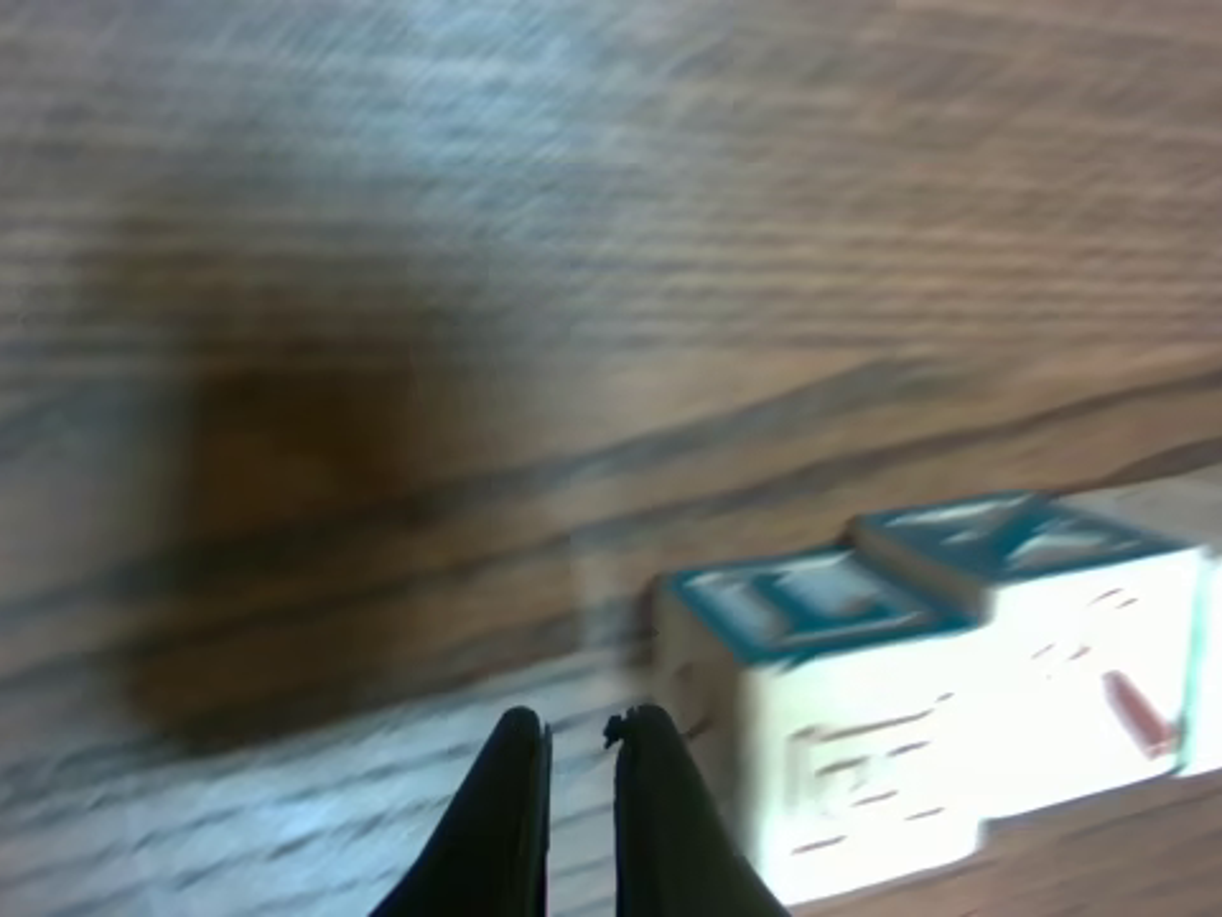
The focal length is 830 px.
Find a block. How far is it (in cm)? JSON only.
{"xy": [1075, 584], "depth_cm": 9.2}
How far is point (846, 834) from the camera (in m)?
0.090
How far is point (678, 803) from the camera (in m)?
0.071
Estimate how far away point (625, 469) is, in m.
0.108
